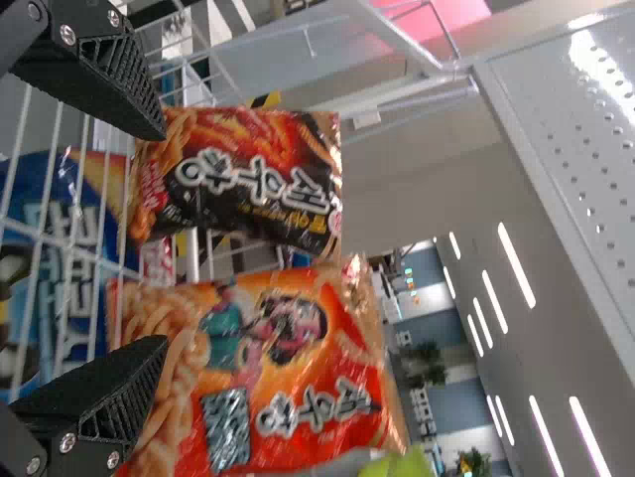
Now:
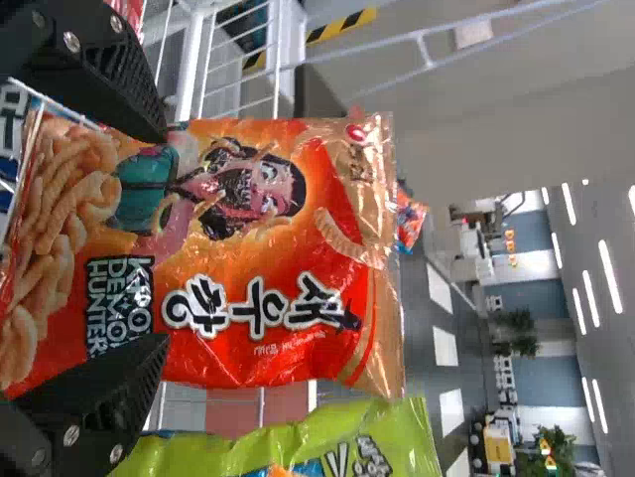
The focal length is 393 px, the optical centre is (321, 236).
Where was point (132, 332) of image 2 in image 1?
[239, 445]
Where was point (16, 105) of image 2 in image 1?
[81, 272]
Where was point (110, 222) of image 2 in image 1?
[209, 366]
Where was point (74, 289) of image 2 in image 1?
[194, 421]
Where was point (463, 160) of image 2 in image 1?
[369, 221]
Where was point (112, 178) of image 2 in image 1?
[200, 332]
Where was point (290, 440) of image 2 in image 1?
out of view
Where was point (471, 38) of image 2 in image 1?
[364, 121]
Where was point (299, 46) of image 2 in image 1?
hidden
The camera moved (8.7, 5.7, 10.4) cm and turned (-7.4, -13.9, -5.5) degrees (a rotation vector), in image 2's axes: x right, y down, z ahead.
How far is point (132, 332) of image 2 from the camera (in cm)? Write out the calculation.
In image 1: (239, 445)
Lens distortion: small
Corrected for the turn = (239, 445) rotated by (7.4, 13.9, 5.5) degrees = (322, 376)
Parallax in x = 322 - 132 = 190 px
Pixels from centre = 322 - 321 = 1 px
Depth = (focal length * move right - pixels from centre * move ahead) / parallax = (393 * 8.7 - 1 * 10.4) / 190 = (3419.1 - 10.4) / 190 = 3408.7 / 190 = 17.9 cm
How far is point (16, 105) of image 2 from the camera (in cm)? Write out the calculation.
In image 1: (81, 272)
Lens distortion: small
Corrected for the turn = (81, 272) rotated by (7.4, 13.9, 5.5) degrees = (197, 203)
Parallax in x = 197 - 16 = 181 px
Pixels from centre = 197 - 321 = -124 px
Depth = (focal length * move right - pixels from centre * move ahead) / parallax = (393 * 8.7 - (-124) * 10.4) / 181 = (3419.1 - (-1289.6)) / 181 = 4708.7 / 181 = 26.0 cm
